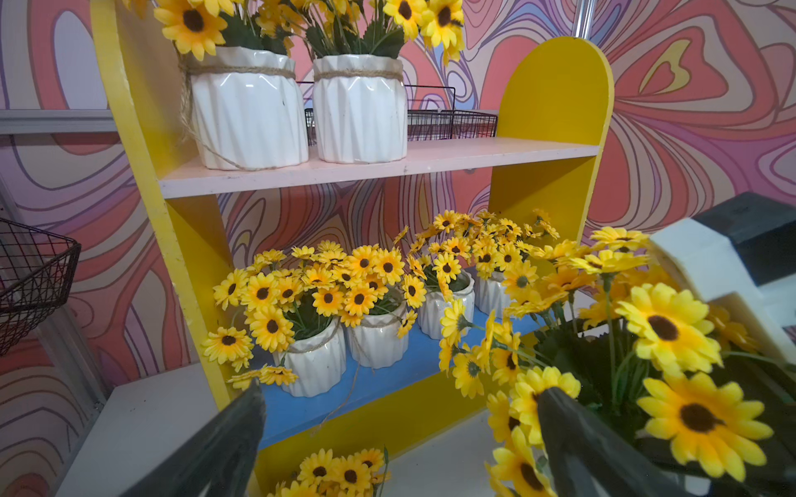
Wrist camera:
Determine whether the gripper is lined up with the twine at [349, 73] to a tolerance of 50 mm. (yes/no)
No.
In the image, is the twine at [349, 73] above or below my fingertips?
The twine at [349, 73] appears above the fingertips in the image.
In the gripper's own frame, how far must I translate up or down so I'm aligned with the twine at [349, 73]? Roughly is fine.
The gripper should go 10 cm up.
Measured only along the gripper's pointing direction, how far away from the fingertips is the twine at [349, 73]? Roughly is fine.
20 cm in the pointing direction.
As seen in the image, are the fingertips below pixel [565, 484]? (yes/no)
No.
